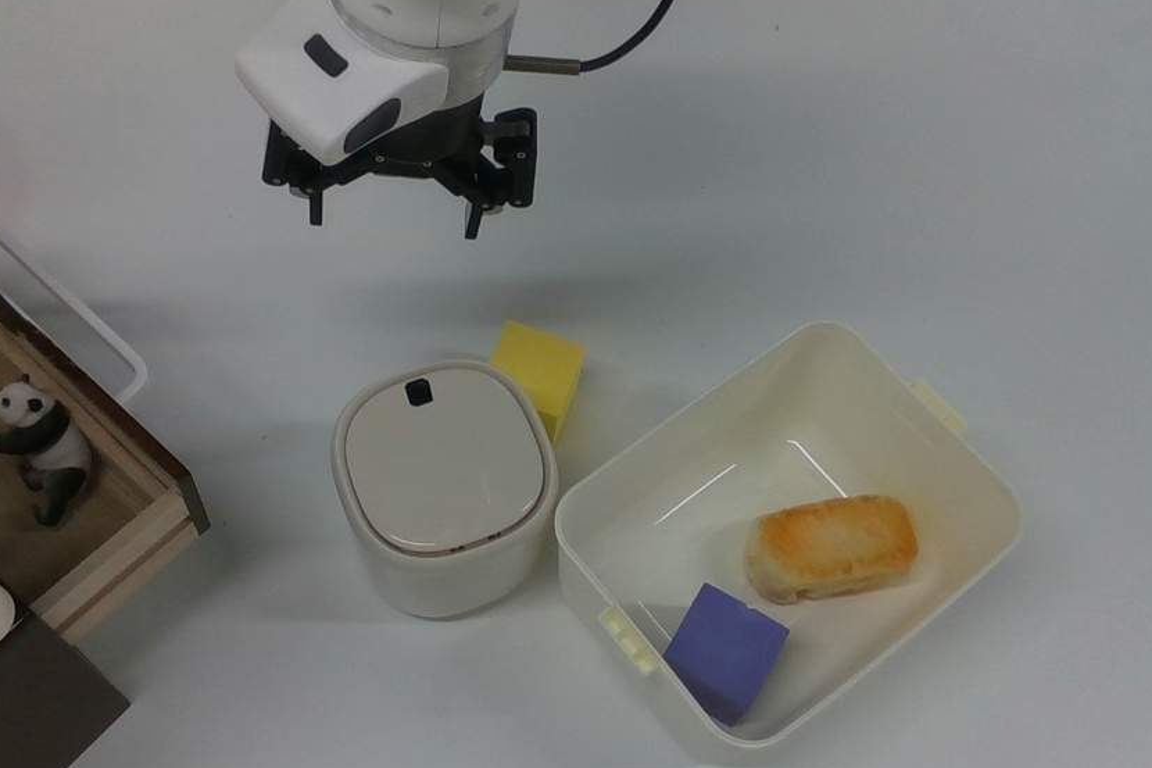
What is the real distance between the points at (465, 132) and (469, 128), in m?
0.004
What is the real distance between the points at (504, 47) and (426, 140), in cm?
6.6
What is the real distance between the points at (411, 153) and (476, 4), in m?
0.113
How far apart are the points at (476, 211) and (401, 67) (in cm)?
18.8
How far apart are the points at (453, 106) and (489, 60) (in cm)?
3.8
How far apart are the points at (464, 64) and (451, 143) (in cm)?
7.6
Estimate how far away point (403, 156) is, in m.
0.616
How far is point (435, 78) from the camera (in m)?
0.541
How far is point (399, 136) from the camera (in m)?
0.602
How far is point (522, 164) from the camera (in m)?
0.666
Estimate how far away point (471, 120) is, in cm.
61.2
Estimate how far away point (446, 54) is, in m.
0.532
